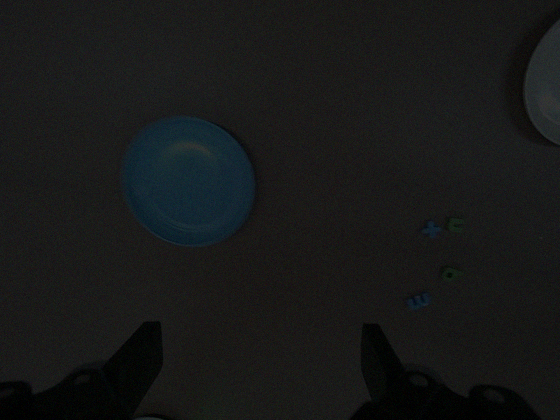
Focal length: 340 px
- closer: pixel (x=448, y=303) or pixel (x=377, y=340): pixel (x=377, y=340)
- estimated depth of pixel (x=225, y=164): 53 cm
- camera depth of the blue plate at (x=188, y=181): 53 cm
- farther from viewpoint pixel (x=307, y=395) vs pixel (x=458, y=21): pixel (x=307, y=395)
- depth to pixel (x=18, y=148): 53 cm
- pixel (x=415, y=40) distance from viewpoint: 48 cm
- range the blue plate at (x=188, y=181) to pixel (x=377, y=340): 45 cm
